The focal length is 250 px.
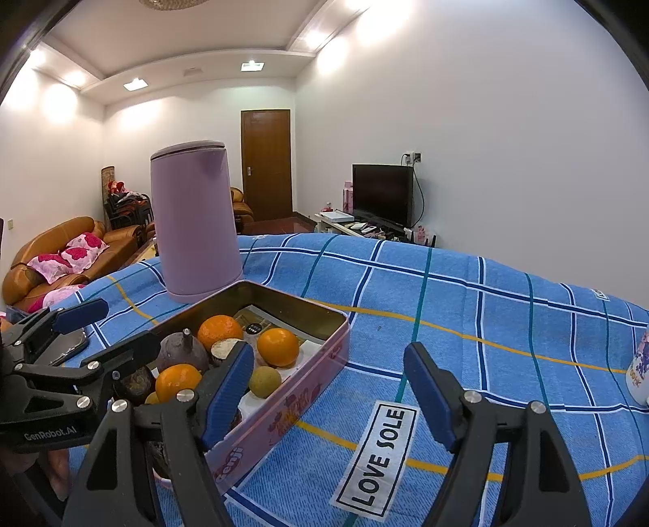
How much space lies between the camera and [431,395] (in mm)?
80

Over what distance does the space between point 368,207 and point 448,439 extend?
6.947 feet

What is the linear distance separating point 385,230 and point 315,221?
1.953 metres

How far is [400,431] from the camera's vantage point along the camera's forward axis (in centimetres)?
15.5

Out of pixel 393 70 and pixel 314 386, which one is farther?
pixel 393 70

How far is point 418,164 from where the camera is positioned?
1.565m

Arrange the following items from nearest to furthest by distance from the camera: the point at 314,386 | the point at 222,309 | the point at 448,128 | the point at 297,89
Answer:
the point at 314,386 → the point at 222,309 → the point at 448,128 → the point at 297,89

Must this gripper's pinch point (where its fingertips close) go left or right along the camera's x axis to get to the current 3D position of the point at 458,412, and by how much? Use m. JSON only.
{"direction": "right", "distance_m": 0.043}

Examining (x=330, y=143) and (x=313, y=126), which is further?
(x=313, y=126)

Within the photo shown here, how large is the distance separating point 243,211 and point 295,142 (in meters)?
1.704

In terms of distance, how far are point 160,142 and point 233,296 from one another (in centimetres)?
442.5

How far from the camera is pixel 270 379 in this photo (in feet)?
0.597

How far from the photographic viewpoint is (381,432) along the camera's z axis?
0.156 metres

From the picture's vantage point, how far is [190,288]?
32.3cm

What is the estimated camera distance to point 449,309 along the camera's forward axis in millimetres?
272

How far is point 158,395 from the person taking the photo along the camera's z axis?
136mm

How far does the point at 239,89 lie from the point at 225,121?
0.650 metres

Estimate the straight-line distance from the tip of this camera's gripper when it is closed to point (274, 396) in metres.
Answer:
0.051

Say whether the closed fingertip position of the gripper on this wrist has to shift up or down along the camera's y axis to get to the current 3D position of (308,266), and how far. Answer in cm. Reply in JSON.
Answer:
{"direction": "up", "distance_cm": 5.5}

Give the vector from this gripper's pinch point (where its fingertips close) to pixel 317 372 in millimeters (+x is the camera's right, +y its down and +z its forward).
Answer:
(-9, 34, 50)

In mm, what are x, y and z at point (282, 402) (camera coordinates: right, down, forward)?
(-30, 80, 147)

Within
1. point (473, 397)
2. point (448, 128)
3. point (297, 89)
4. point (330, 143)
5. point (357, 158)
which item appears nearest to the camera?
point (473, 397)

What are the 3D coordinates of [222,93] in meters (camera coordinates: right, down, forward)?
(-1.794, -3.172, 3.067)

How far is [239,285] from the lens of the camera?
28.2 centimetres

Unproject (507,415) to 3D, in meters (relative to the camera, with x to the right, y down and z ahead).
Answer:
(0.064, 0.048, 0.061)

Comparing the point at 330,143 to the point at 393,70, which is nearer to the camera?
the point at 393,70

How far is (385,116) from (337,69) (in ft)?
4.121
